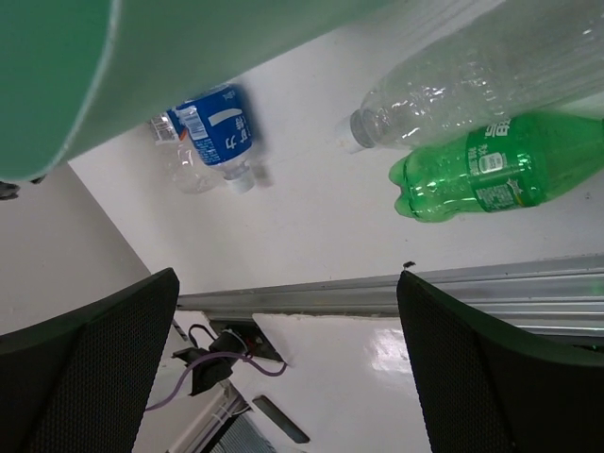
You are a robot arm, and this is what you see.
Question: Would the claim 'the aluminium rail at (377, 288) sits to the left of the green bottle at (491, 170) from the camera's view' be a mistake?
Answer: no

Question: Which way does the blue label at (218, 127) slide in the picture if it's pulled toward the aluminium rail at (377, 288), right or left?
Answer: right

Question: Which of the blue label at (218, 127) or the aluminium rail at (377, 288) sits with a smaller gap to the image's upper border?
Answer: the blue label

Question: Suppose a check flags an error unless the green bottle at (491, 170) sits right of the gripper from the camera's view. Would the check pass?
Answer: yes

